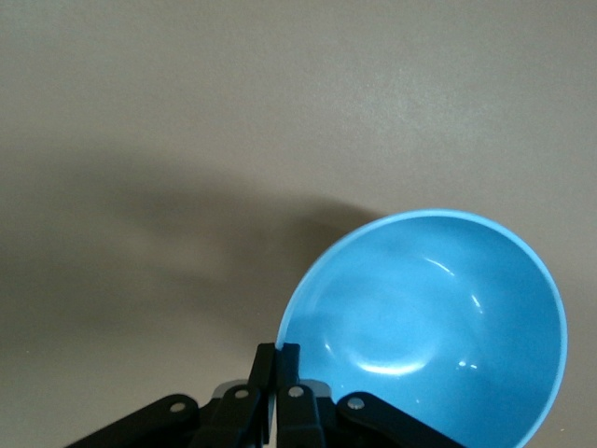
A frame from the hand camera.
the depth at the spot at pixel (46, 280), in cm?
Approximately 25.7 centimetres
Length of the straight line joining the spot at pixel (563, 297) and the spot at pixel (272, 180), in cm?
Approximately 23.9 centimetres
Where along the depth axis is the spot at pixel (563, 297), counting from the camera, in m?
Approximately 0.275 metres
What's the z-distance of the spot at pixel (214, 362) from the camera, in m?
Approximately 0.277 metres
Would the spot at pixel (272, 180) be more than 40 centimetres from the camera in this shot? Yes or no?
No
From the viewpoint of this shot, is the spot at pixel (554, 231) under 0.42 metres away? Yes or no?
Yes
